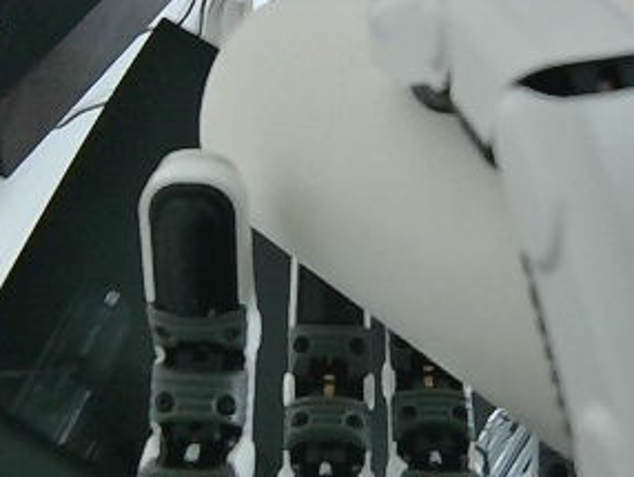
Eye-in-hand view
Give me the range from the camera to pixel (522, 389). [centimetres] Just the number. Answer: 14.3
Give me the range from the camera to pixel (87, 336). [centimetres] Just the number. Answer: 66.8
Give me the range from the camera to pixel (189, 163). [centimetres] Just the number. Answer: 16.4
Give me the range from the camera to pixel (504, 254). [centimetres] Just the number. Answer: 13.6
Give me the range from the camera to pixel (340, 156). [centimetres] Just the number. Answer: 15.9
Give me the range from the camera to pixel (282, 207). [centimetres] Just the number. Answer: 17.5
